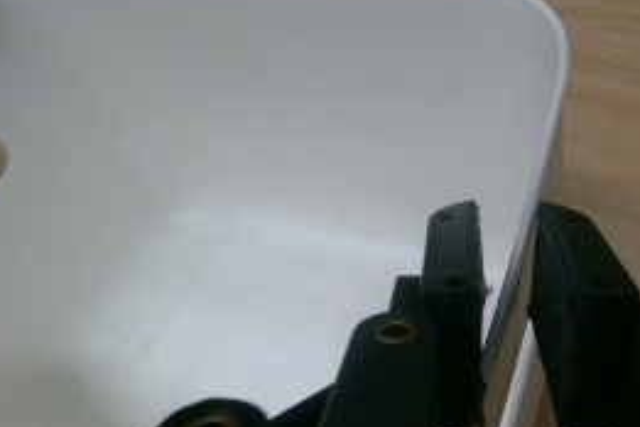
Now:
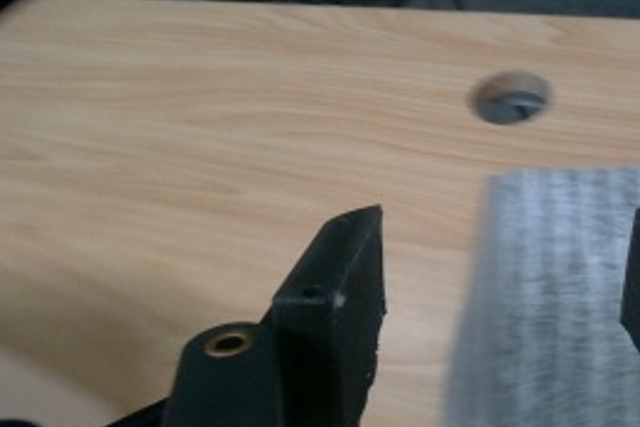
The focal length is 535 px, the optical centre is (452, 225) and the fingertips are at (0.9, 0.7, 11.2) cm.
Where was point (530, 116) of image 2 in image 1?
out of view
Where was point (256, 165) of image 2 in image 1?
[582, 54]
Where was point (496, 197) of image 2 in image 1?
out of view
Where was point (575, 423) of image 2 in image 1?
out of view
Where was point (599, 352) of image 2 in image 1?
out of view
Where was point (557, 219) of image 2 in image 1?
out of view
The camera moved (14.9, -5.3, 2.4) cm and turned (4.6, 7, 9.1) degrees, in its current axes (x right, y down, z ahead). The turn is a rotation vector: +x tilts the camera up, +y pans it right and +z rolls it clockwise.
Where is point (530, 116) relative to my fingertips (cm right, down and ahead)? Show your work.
In image 1: out of view, so can't triangulate
Estimated depth: about 31.5 cm
Right of the camera = (x - centre x) * depth / focal length = (530 - 452) * 31.5 / 535 = 4.6 cm
Down from the camera = (y - centre y) * depth / focal length = (116 - 225) * 31.5 / 535 = -6.4 cm
From the fingertips = (right, down, depth) - fingertips = (4.6, -6.4, 31.5) - (0.9, 0.7, 11.2) = (3.7, -7.1, 20.3) cm
Would closing now pinch that exact spot? no
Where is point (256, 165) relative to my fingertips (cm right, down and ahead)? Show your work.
In image 1: (582, 54)
Lens distortion: small
Without the rotation = (582, 54) rotated by (-4.6, -7, -9.1) degrees = (489, 90)
Shift in x = 489 - 256 = 233 px
Pixels from centre = 489 - 452 = 37 px
Depth = (focal length * move right - pixels from centre * move ahead) / shift = (535 * 14.9 - 37 * 2.4) / 233 = (7971.5 - 88.8) / 233 = 7882.7 / 233 = 33.8 cm
Right of the camera = (x - centre x) * depth / focal length = (256 - 452) * 33.8 / 535 = -12.4 cm
Down from the camera = (y - centre y) * depth / focal length = (165 - 225) * 33.8 / 535 = -3.8 cm
From the fingertips = (right, down, depth) - fingertips = (-12.4, -3.8, 33.8) - (0.9, 0.7, 11.2) = (-13.3, -4.5, 22.6) cm
Would closing now pinch that exact spot? no
